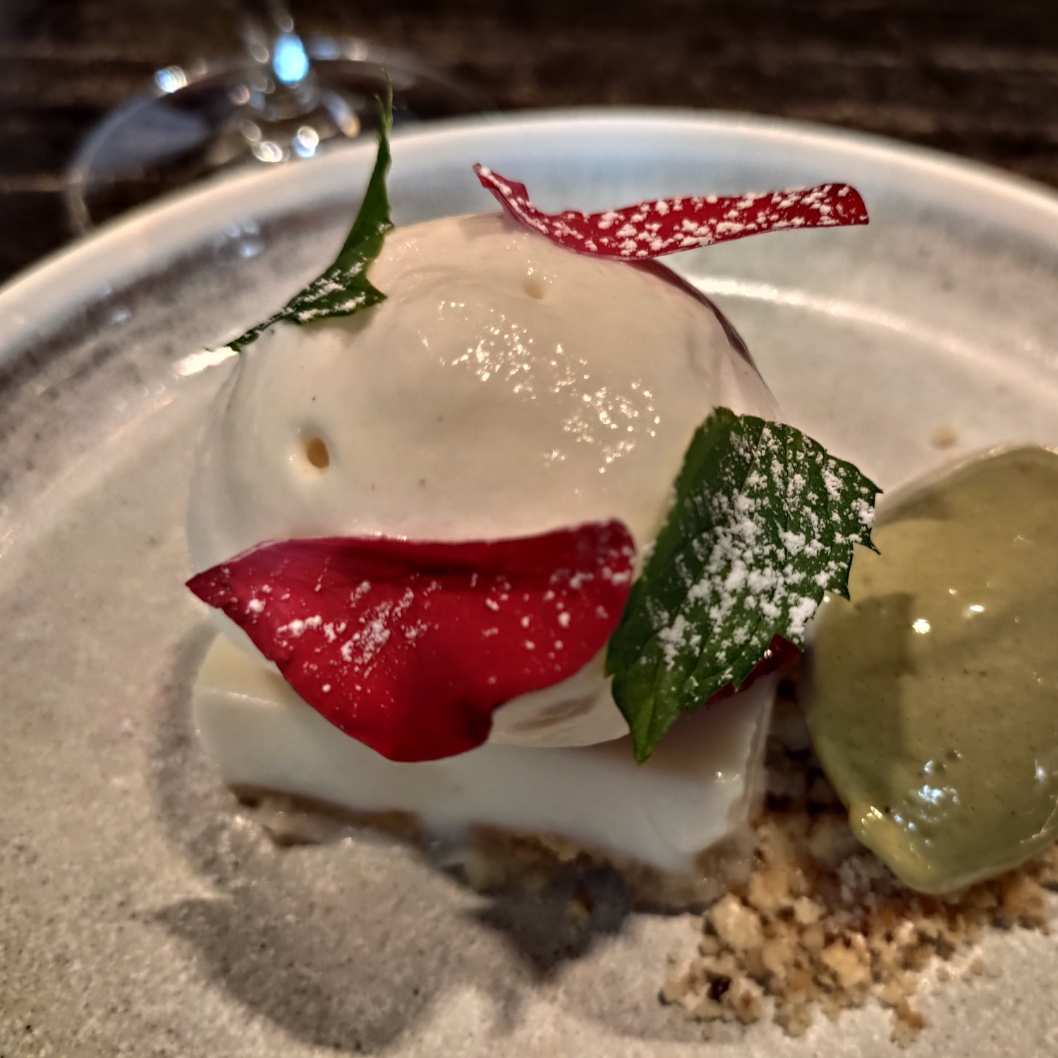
* **point (826, 524) depth value (millimetres):** 146
* **the white cream dome z-depth (millimetres):** 140
* **spatial distance the white panna cotta block seen at (497, 771) to the red rose petal seen at (424, 623) (millimetres):** 34
* **true distance the white cream dome seen at (470, 416) to the green quenelle seen at (978, 667) (millimetres):** 67
* **the green quenelle seen at (978, 667) camera range (millimetres):** 159
* **depth reading for the white panna cotta block (millimetres):** 161
* **the red rose petal seen at (424, 623) depth from viewpoint (millimetres):** 134
